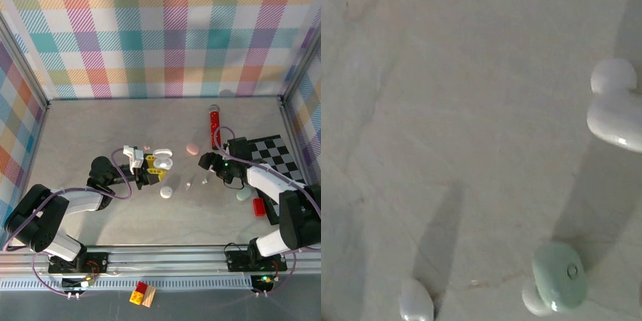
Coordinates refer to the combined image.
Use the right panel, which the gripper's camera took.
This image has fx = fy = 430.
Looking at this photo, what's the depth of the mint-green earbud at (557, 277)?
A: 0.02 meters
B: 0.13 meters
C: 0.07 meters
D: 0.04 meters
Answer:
B
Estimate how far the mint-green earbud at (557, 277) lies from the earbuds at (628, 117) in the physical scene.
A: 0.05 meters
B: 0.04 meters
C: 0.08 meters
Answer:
A
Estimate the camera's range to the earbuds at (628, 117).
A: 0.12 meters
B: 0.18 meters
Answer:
A
